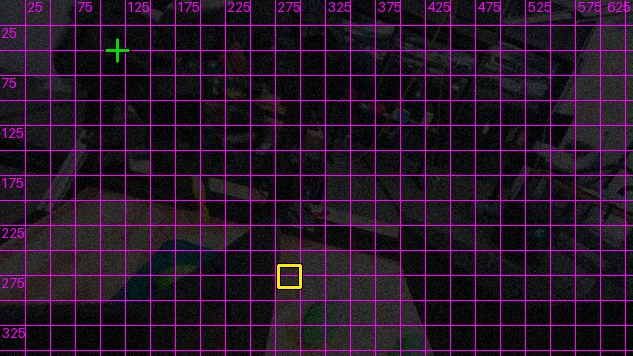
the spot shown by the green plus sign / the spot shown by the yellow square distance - 16.1 inches
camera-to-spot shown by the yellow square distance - 22.5 inches
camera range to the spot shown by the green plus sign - 13.3 inches
